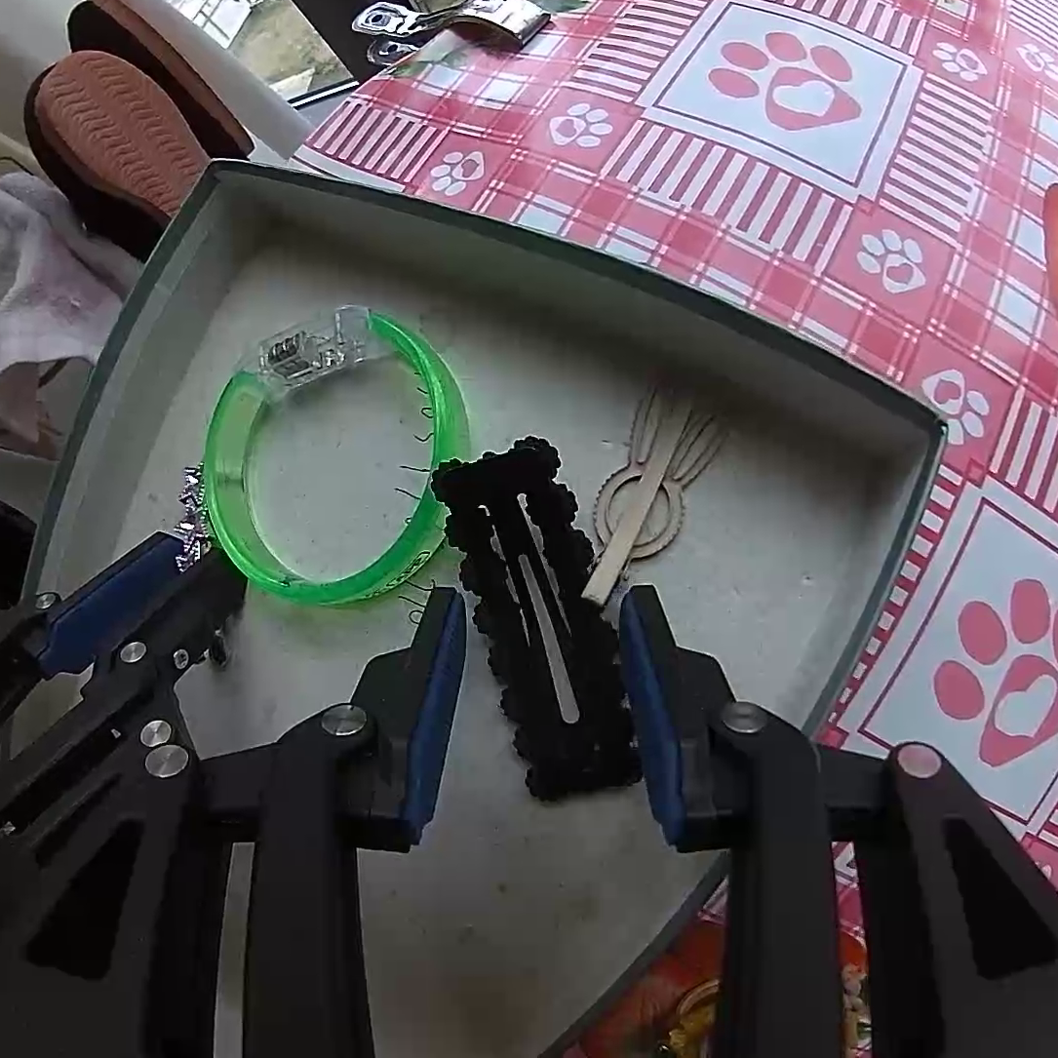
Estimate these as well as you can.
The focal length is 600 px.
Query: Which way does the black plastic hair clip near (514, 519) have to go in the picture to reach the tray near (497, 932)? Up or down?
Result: down
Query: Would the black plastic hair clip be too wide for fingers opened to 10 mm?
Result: yes
